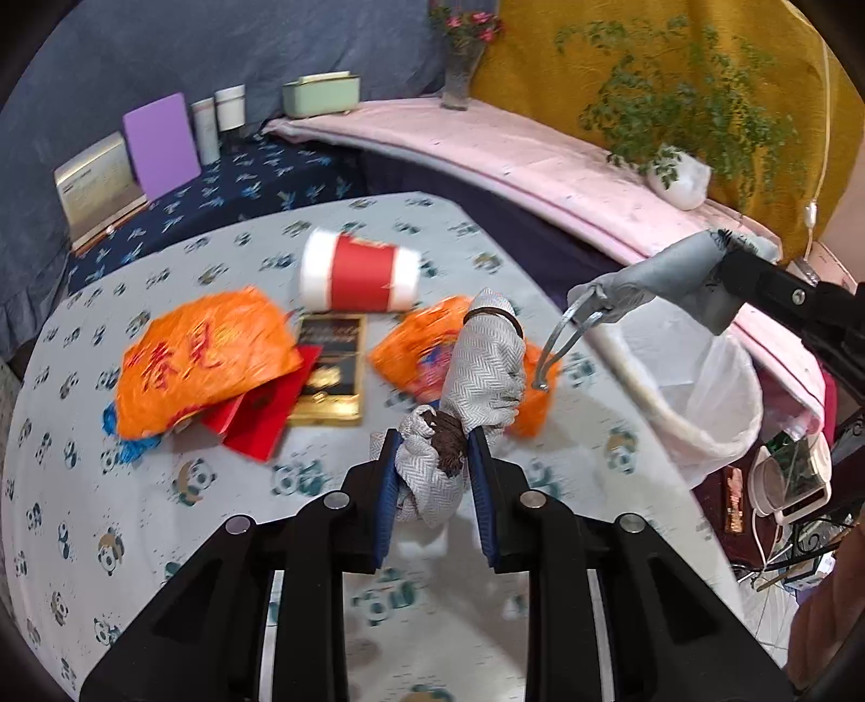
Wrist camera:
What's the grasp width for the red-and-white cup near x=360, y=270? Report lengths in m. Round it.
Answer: I'd say 0.06 meters.
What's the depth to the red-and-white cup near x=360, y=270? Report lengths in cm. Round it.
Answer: The camera is 24 centimeters from the red-and-white cup near x=360, y=270.
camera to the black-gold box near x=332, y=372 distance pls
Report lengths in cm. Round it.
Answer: The camera is 22 centimeters from the black-gold box near x=332, y=372.
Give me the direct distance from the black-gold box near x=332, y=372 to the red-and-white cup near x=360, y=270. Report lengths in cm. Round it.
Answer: My estimate is 8 centimeters.
